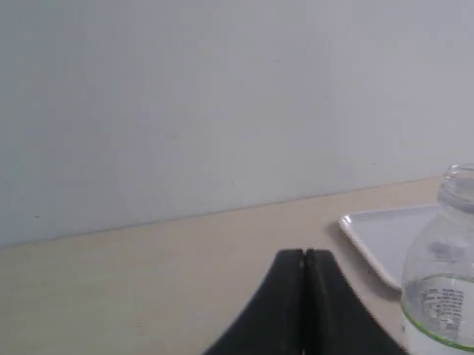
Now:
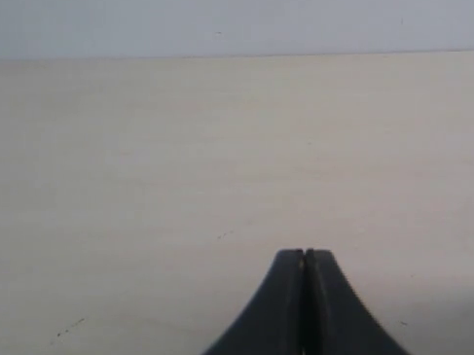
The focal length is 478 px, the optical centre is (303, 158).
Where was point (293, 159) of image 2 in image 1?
[119, 354]
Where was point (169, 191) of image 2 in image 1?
out of view
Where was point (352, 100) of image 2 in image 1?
[187, 268]
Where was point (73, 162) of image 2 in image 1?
out of view
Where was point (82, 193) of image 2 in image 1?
out of view
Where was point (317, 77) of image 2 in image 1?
[150, 247]
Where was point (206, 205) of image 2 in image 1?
out of view
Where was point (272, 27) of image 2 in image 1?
[97, 201]
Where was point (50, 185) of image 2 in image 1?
out of view
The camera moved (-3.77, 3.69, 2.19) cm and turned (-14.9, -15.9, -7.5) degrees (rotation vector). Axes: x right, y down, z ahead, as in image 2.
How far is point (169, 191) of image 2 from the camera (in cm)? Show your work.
Match in image 1: out of view, so can't triangulate
Estimated depth ≈ 41.7 cm
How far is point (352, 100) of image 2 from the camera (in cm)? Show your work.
Match in image 1: (187, 268)
Lens distortion: small
Without the rotation = (187, 268) rotated by (14.9, 15.9, 7.5) degrees = (319, 133)
Shift in x = 319 - 352 = -33 px
Pixels from centre = 319 - 303 = 16 px
Depth = (focal length · move right - pixels from centre · move ahead) / shift = (478 · (-3.77) - 16 · 2.19) / (-33) = (-1802.06 - 35.04) / (-33) = -1837.1 / (-33) = 55.7 cm
